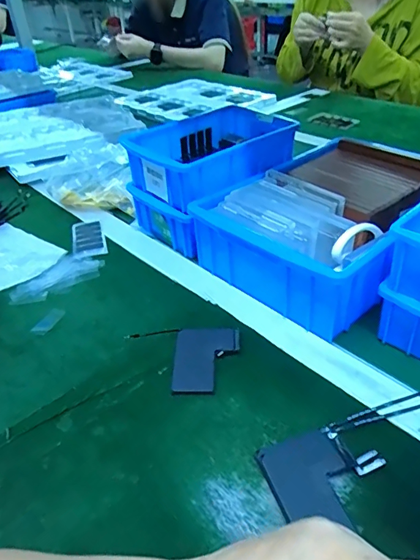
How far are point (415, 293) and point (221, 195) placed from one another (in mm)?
239

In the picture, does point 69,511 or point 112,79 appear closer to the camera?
point 69,511

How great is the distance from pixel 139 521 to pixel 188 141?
1.592 ft

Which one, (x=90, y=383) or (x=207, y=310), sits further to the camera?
(x=207, y=310)

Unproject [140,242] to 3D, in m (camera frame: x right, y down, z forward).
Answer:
(-0.095, -0.050, 0.609)

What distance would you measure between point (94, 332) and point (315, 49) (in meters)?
1.187

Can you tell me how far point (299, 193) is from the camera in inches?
19.97

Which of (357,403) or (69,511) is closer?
(69,511)

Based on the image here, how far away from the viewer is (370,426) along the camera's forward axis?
34.3 centimetres

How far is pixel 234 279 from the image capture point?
49.7 cm

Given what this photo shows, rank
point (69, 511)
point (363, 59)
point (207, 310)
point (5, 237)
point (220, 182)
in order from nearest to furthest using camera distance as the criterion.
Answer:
point (69, 511)
point (207, 310)
point (220, 182)
point (5, 237)
point (363, 59)

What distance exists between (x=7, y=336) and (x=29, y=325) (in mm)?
24

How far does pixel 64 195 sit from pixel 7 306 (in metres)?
0.243

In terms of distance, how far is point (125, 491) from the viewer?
313 mm

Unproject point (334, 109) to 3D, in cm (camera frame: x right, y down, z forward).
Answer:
(28.3, -38.7, 101.7)

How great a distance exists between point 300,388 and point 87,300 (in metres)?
0.251

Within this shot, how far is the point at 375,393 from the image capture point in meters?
0.371

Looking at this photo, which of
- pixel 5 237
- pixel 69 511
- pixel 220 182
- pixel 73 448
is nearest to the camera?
pixel 69 511

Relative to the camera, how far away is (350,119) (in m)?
0.964

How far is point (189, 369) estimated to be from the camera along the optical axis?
398 mm

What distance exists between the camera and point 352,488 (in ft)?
1.006

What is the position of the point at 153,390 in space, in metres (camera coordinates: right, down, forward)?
(-0.048, 0.095, 0.386)

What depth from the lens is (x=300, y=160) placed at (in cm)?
58.6
